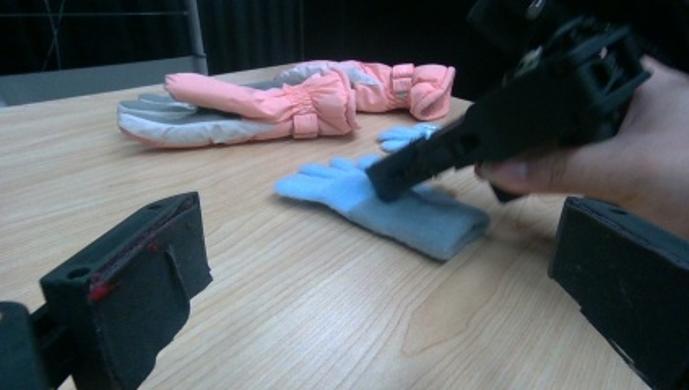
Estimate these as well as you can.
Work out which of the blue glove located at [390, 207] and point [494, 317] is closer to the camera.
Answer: point [494, 317]
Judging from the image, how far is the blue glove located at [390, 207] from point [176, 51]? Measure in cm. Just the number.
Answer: 162.3
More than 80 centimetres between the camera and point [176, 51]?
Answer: Yes
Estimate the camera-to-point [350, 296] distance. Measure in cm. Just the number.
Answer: 17.3
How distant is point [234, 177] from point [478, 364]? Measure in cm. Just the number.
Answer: 20.3
